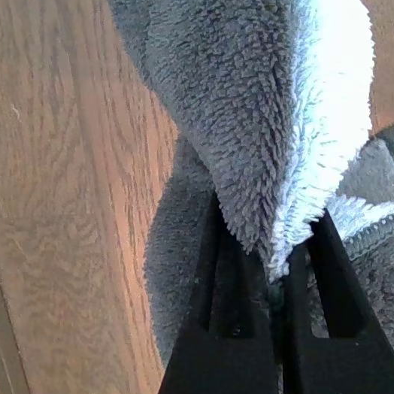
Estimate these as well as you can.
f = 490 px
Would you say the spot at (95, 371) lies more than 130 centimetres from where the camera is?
No
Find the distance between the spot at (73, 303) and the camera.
~54.3 centimetres
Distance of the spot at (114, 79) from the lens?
~44.3 centimetres
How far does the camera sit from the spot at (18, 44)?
~43.6 centimetres
